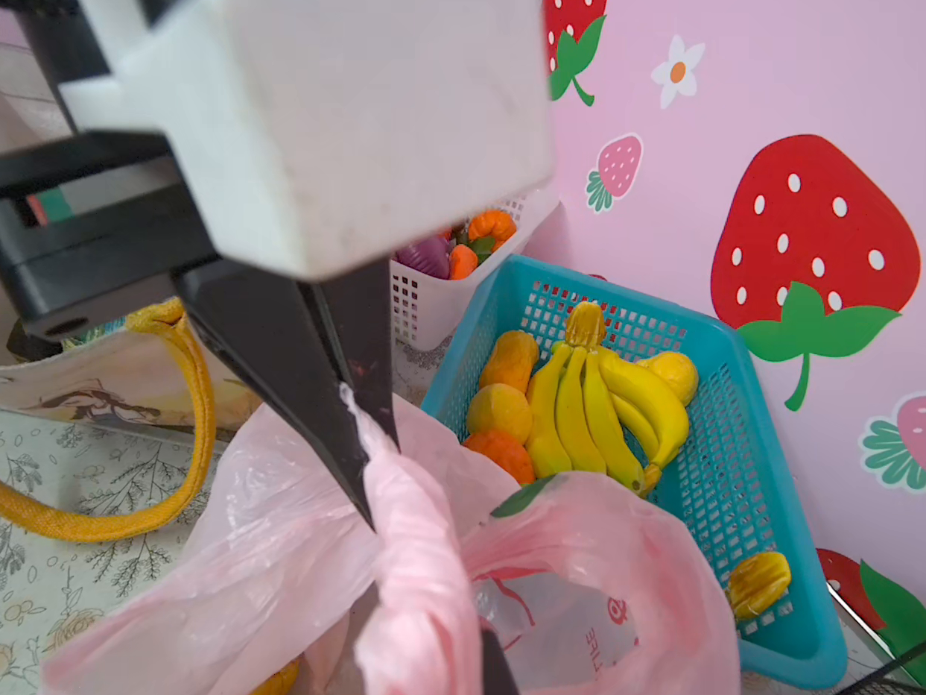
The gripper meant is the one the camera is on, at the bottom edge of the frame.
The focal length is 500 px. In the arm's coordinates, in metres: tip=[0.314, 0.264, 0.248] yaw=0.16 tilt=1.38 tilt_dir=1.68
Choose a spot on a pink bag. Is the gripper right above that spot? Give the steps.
Pink bag: at (221, 601)
Spot straight below the gripper: (449, 663)
Gap right in the picture ≈ -0.054 m
Gap up in the picture ≈ 0.031 m
Picture right, in the arm's axes = (cos(yaw), sin(yaw)) = (cos(0.16), sin(0.16)) = (0.987, 0.159)
Picture up, in the arm's axes = (-sin(yaw), cos(yaw)) = (-0.159, 0.987)
Move = gap right × picture right + gap up × picture up = -0.054 × (0.987, 0.159) + 0.031 × (-0.159, 0.987) = (-0.058, 0.022) m
Target = tip + move = (0.314, 0.264) + (-0.058, 0.022) = (0.256, 0.286) m
Distance to move = √((-0.058)² + 0.022²) = 0.062 m
Lined up (within 0.02 m)? 0.062 ≥ 0.02, so no
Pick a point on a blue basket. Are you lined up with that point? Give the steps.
Blue basket: at (728, 492)
Spot straight below the gripper: (449, 663)
Gap right in the picture ≈ 0.266 m
Gap up in the picture ≈ 0.214 m
Picture right, in the arm's axes = (cos(yaw), sin(yaw)) = (cos(0.16), sin(0.16)) = (0.987, 0.159)
Picture up, in the arm's axes = (-sin(yaw), cos(yaw)) = (-0.159, 0.987)
Move = gap right × picture right + gap up × picture up = 0.266 × (0.987, 0.159) + 0.214 × (-0.159, 0.987) = (0.229, 0.254) m
Target = tip + move = (0.314, 0.264) + (0.229, 0.254) = (0.543, 0.518) m
Distance to move = √(0.229² + 0.254²) = 0.342 m
Lined up (within 0.02 m)? 0.342 ≥ 0.02, so no
